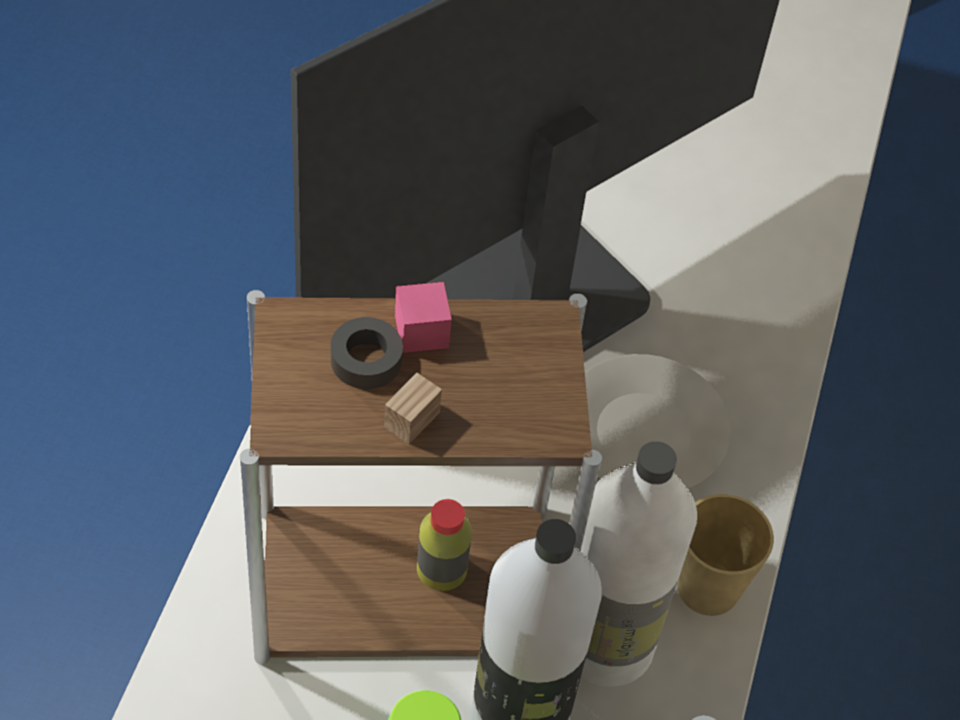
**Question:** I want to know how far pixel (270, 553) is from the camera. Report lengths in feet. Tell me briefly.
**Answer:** 5.4 feet from the camera.

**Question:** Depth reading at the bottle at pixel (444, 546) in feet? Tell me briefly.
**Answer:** Roughly 5.2 feet.

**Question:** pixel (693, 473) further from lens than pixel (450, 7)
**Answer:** yes

